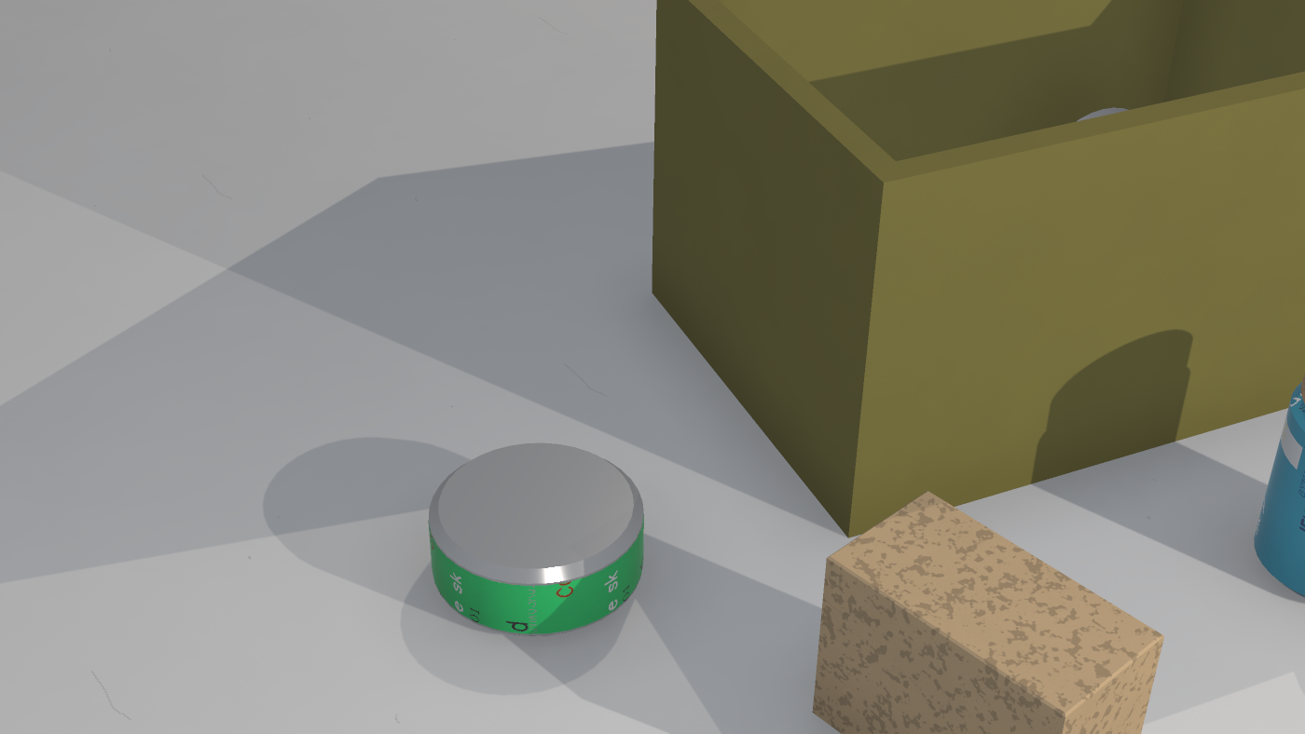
The distance from the can seen at (536, 539) to the box seen at (971, 637) is 18.3 cm.
The actual distance between the surface at (1284, 530) and the surface at (1021, 679) is close to 19.2 cm.
The box seen at (971, 637) lies at roughly 61.8 cm from the camera.
Along the camera's viewing axis, the can seen at (536, 539) is 71.9 cm out.
The surface at (1072, 240) sits 73.4 cm from the camera.
Weighing the surface at (993, 640) against the surface at (1143, 35) for camera distance, the nearer is the surface at (993, 640).
